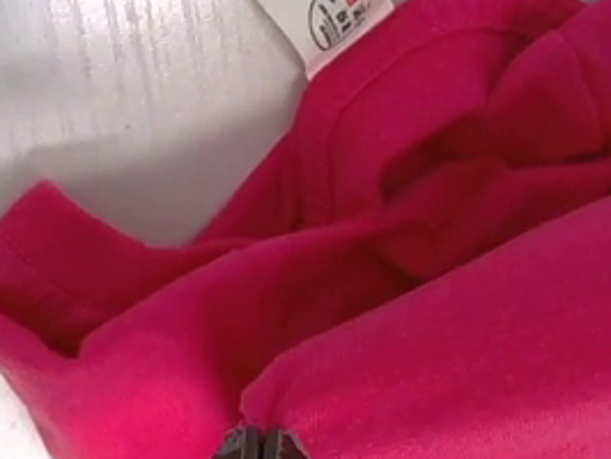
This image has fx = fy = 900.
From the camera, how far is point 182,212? ~21.0 centimeters
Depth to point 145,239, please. ~20.9 centimeters
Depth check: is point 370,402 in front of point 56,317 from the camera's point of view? yes
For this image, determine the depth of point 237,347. ~18.3 centimeters
